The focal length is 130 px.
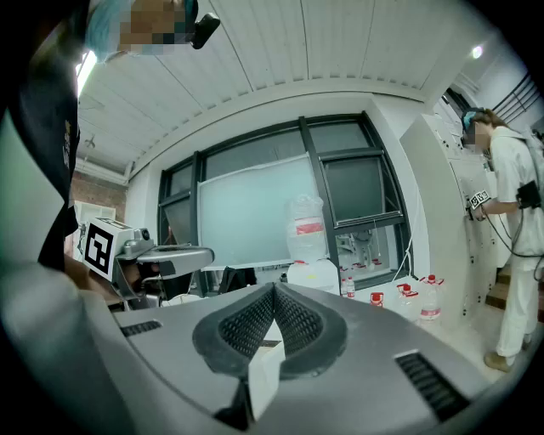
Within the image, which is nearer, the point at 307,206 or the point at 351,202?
the point at 307,206

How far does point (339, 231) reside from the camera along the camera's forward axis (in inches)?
51.13

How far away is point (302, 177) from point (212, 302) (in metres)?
1.644

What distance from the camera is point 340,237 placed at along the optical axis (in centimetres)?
151.0

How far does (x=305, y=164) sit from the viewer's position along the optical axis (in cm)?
157.0

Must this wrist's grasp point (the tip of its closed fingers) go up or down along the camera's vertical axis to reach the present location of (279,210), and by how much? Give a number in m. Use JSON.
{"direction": "up", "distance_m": 0.142}

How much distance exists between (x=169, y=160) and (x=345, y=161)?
3088mm

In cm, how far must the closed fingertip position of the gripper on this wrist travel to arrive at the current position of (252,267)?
157.0

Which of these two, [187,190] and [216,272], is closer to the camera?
[216,272]

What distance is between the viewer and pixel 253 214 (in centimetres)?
164.4

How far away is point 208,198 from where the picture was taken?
185.4 cm

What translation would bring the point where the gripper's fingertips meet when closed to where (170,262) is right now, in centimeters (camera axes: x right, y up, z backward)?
(-12.6, -0.5, -2.7)

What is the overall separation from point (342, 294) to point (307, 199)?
3.246 ft

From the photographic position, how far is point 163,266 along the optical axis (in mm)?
129

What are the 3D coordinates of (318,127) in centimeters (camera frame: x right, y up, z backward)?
(69.5, 140.7, -171.9)

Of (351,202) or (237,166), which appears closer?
(351,202)

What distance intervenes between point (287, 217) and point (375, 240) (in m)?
1.483

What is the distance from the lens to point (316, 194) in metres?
1.469

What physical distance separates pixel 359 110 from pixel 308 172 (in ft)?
4.631

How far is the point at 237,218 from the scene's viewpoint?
66.54 inches

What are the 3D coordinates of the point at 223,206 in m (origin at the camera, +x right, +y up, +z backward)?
(-0.730, 0.165, -1.772)

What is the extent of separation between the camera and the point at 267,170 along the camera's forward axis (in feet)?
5.531

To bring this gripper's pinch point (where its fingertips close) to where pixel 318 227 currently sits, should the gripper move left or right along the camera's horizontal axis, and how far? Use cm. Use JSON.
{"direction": "right", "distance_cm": 30.6}

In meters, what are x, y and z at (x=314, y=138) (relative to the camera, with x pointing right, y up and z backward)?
(0.616, 1.197, -1.708)

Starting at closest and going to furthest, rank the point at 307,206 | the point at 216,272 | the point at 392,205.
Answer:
the point at 307,206, the point at 392,205, the point at 216,272

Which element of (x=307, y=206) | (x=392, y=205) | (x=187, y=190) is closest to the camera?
(x=307, y=206)

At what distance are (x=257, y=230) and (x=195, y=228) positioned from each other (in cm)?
98.6
